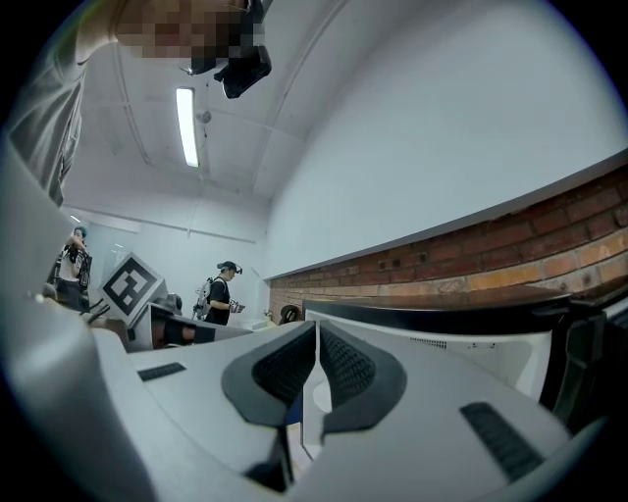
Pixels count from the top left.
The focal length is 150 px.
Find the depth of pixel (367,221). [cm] Roughly 59.9 cm from the viewpoint.
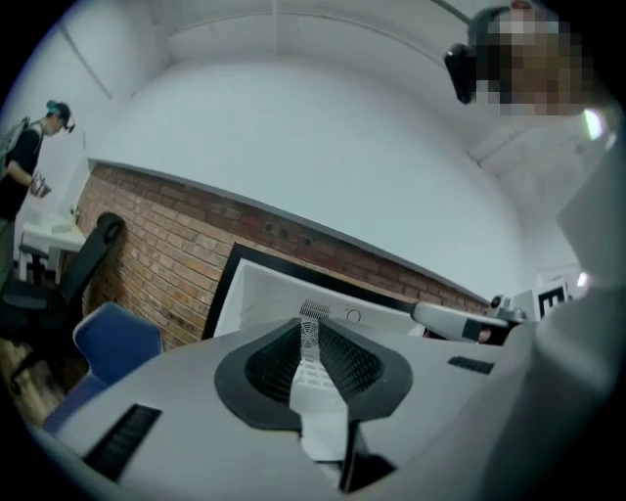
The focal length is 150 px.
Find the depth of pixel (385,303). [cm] Roughly 23.6 cm from the viewpoint.
